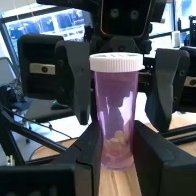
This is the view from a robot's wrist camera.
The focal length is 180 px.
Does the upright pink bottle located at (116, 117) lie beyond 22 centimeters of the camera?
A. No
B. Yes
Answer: A
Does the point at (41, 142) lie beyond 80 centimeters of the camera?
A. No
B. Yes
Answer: A
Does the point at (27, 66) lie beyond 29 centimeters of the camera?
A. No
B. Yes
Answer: A
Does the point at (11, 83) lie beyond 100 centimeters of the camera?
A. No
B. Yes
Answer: B
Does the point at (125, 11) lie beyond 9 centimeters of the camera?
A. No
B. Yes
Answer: B
